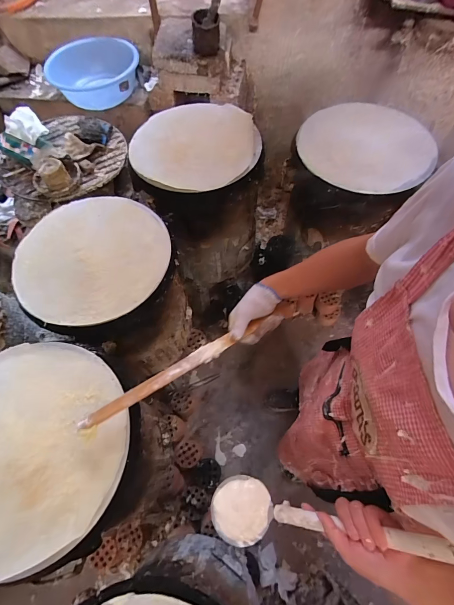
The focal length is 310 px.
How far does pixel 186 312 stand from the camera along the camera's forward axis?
1.054 metres

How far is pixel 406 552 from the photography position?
35.1 cm

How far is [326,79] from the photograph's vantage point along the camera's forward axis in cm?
131.0

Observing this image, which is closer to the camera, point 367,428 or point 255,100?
point 367,428

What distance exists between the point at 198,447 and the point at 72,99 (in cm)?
151.6

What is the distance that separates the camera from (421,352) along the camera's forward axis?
28.3 cm

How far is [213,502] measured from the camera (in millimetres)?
512

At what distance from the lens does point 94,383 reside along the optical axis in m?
0.620

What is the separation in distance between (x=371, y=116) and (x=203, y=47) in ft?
2.480

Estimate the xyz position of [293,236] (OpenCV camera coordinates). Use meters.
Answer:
(0.251, -0.247, 1.163)

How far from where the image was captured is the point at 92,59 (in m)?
1.252

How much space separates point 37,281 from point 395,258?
741 millimetres

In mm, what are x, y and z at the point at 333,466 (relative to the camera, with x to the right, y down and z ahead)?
(188, 291, 548)

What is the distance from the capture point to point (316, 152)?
91.6 centimetres

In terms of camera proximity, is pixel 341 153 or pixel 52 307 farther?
pixel 341 153

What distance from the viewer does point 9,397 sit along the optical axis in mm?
605

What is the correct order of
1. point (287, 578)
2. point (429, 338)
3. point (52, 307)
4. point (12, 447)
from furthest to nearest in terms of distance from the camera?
1. point (287, 578)
2. point (52, 307)
3. point (12, 447)
4. point (429, 338)

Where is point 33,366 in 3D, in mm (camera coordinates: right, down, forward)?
(-400, 133, 639)

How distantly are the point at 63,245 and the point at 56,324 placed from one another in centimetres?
20.4

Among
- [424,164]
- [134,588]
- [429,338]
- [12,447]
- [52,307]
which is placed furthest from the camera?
[424,164]

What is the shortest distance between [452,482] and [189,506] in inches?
44.30

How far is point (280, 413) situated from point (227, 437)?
0.252 m

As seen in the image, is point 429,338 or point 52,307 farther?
point 52,307
